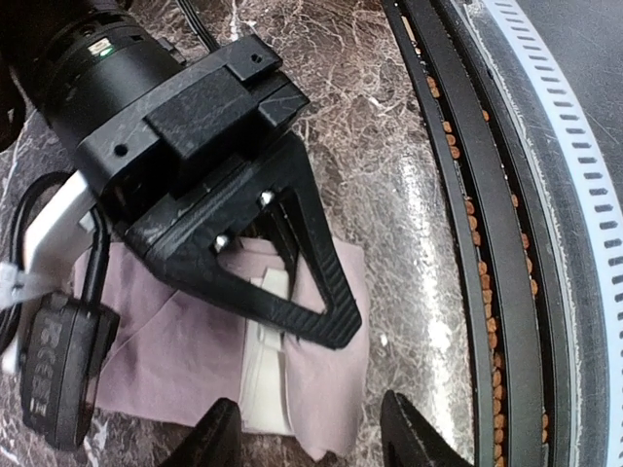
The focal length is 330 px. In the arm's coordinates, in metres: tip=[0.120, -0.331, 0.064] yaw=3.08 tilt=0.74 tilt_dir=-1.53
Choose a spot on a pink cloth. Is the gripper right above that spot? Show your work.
Pink cloth: pixel (173, 362)
Going straight down, the gripper lands at: (318, 395)
Error right in the picture ≈ -0.071 m
Error up in the picture ≈ 0.010 m
Picture right, in the arm's axes = (cos(yaw), sin(yaw)) = (cos(3.08), sin(3.08)) = (-0.998, 0.062)
Picture up, in the arm's axes = (-sin(yaw), cos(yaw)) = (-0.062, -0.998)
Move = error right × picture right + error up × picture up = -0.071 × (-0.998, 0.062) + 0.010 × (-0.062, -0.998) = (0.070, -0.014) m
New position = tip + move = (0.120, -0.331) + (0.070, -0.014) = (0.190, -0.345) m
Distance to move = √(0.070² + (-0.014)²) = 0.071 m
Lined up (within 0.02 m)? 0.071 ≥ 0.02, so no
